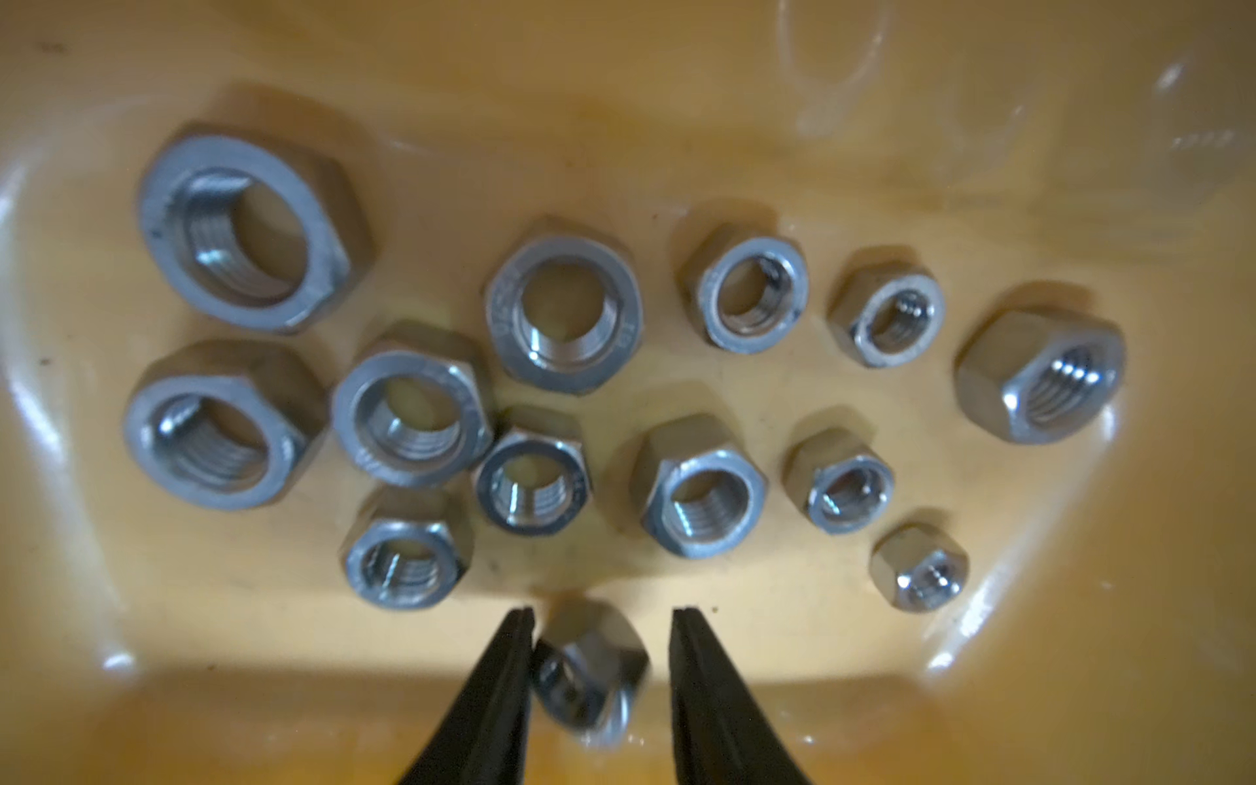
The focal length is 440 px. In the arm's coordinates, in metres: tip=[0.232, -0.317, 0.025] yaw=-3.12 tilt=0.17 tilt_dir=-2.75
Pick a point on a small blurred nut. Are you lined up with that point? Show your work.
Small blurred nut: at (587, 670)
Spot straight below the gripper: (608, 621)
Error right in the picture ≈ -0.005 m
Error up in the picture ≈ -0.005 m
Picture right, in the arm's axes = (cos(yaw), sin(yaw)) = (cos(-3.12), sin(-3.12)) = (-1.000, -0.022)
Picture up, in the arm's axes = (-sin(yaw), cos(yaw)) = (0.022, -1.000)
Move = error right × picture right + error up × picture up = -0.005 × (-1.000, -0.022) + (-0.005) × (0.022, -1.000) = (0.005, 0.005) m
New position = tip + move = (0.232, -0.317) + (0.005, 0.005) = (0.237, -0.312) m
Distance to move = √(0.005² + 0.005²) = 0.007 m
Lined up (within 0.02 m)? 0.007 < 0.02, so yes
